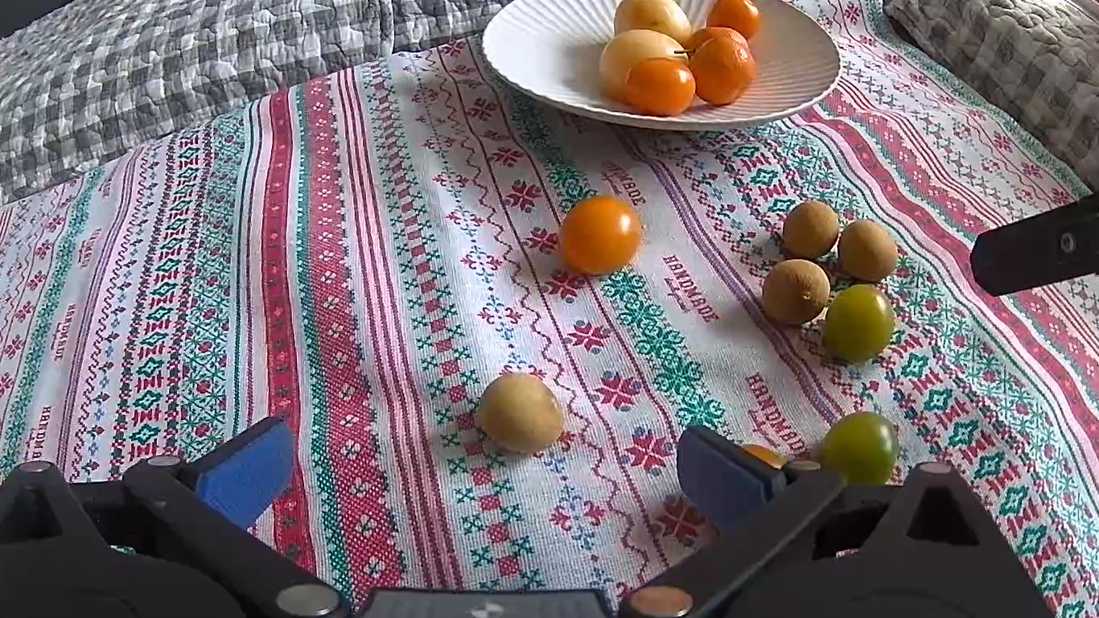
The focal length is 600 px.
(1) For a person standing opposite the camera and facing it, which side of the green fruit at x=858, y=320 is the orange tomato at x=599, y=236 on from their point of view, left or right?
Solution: right
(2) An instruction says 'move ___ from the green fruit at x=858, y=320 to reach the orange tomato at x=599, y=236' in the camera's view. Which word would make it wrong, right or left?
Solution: right
